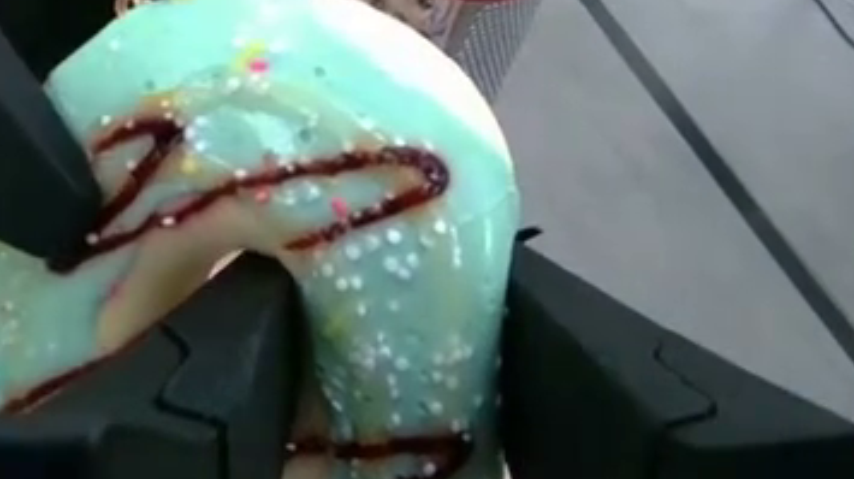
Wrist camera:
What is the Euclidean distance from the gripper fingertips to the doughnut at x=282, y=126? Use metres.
0.031 m

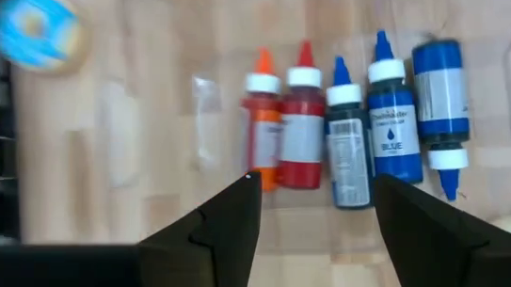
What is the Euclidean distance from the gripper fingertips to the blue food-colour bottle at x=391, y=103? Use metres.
0.141 m

